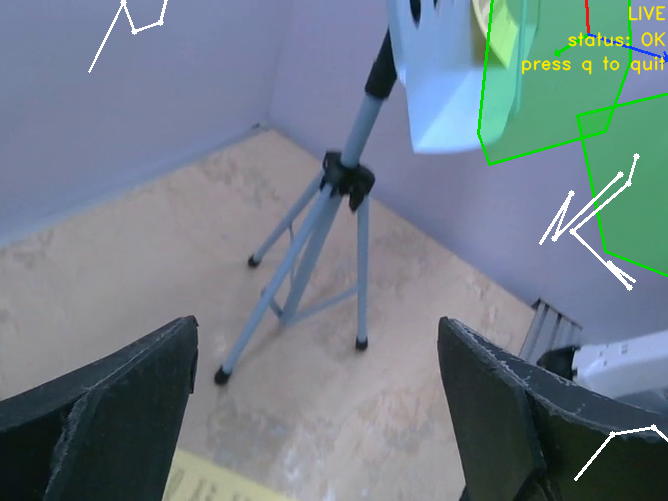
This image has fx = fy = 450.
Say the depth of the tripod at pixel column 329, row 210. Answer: Depth: 19.0 inches.
